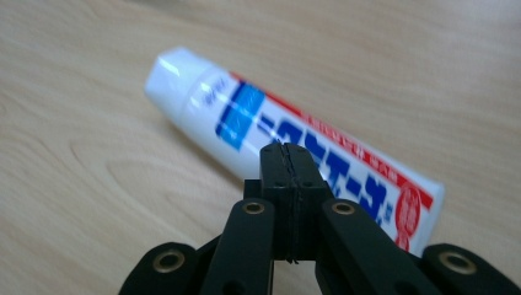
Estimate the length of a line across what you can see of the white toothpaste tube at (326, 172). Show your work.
Real size ≈ 14.3 cm
Opposite edges: (149, 80), (432, 227)
Size in pixels = sqrt((432 - 149)^2 + (227 - 80)^2) = 319 px
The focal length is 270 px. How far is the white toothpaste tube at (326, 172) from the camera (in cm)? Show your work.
Depth = focal length * real size / size in pixels = 270 * 14.3 / 319 = 12.1 cm
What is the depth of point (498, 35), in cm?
19.4
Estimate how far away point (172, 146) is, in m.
0.154
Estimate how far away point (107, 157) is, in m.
0.151
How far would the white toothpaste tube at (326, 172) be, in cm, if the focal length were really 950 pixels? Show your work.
Depth = focal length * real size / size in pixels = 950 * 14.3 / 319 = 42.6 cm
